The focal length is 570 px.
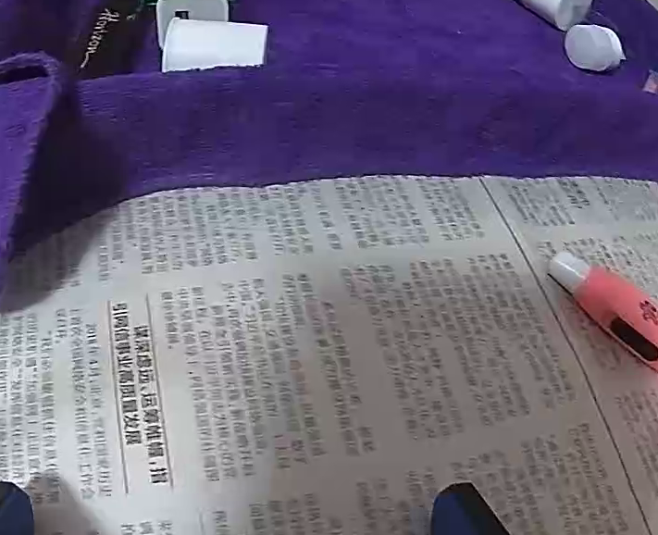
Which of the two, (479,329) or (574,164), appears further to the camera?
(574,164)

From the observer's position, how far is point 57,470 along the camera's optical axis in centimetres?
10.8

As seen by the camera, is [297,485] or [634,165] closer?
[297,485]

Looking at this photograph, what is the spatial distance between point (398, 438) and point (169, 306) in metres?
0.066

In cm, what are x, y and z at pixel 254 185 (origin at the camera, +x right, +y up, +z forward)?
(-2.2, 2.5, 17.1)

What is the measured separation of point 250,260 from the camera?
0.153m

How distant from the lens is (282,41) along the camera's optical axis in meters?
0.220

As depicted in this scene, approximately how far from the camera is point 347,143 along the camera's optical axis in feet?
0.550

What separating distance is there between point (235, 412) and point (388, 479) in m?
0.038

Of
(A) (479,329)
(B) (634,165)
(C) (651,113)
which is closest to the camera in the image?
(A) (479,329)

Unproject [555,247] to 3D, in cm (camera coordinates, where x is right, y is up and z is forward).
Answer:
(7.5, 0.8, 17.8)

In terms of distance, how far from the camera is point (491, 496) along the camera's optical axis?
12.1 cm

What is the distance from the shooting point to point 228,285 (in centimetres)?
14.7

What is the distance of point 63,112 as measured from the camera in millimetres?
129

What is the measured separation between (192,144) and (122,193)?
2.6cm

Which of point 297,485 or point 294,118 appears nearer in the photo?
point 297,485

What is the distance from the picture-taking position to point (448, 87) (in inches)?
6.33

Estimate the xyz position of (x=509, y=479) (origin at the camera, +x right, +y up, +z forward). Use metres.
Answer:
(0.045, -0.049, 0.124)

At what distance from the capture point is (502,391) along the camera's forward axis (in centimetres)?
14.1

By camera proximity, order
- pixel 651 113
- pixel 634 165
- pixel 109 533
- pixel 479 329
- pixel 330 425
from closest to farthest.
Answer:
pixel 109 533, pixel 330 425, pixel 479 329, pixel 651 113, pixel 634 165

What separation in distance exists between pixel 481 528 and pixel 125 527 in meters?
0.072

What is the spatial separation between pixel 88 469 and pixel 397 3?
248 mm

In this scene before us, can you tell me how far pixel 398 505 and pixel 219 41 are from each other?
5.57 inches
